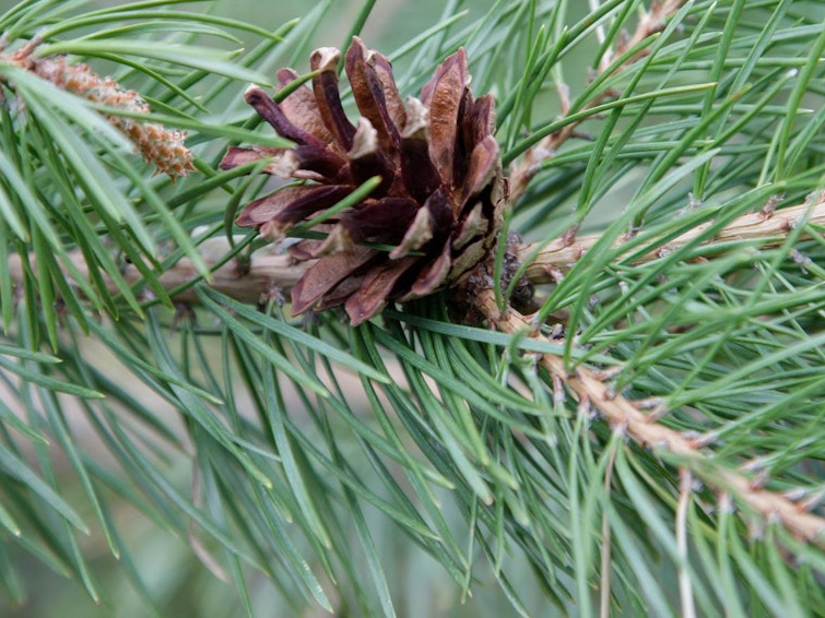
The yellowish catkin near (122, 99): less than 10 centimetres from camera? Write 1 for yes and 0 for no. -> 0
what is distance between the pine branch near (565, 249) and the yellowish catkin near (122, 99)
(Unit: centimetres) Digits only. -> 8.1
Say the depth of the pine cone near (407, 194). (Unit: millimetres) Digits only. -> 229
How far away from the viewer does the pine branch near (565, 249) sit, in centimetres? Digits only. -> 24.6
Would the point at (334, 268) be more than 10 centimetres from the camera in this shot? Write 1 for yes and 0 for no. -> 1
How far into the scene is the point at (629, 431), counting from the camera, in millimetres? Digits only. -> 217
